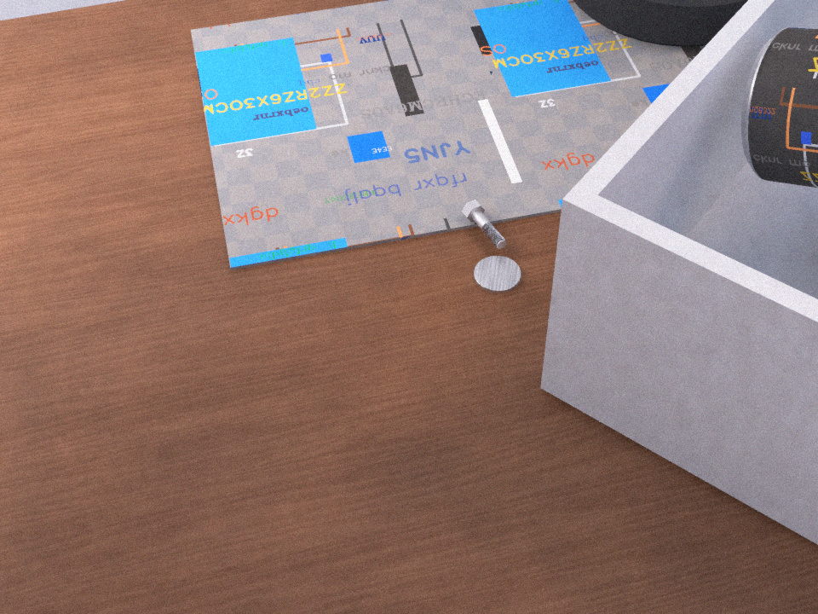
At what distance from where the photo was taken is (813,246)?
1.859 feet

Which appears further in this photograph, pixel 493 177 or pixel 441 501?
pixel 493 177

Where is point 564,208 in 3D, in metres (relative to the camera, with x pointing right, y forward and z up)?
(0.059, 0.428, 0.037)

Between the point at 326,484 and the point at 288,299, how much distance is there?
0.355ft

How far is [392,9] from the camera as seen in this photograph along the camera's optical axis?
70.7 cm

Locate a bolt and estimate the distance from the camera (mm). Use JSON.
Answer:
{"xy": [483, 223], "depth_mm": 576}

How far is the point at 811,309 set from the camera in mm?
388

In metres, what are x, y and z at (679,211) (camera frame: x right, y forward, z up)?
(0.129, 0.538, 0.045)

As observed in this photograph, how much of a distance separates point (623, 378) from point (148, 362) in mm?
221

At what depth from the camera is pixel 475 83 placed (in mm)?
659

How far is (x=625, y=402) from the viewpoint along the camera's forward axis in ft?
1.585

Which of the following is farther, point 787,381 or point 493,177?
point 493,177

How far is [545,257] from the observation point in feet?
1.876

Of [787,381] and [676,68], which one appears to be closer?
[787,381]

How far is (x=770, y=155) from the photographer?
474mm

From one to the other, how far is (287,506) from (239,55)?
312mm

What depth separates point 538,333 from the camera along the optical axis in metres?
0.540

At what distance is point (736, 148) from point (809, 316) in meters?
0.207
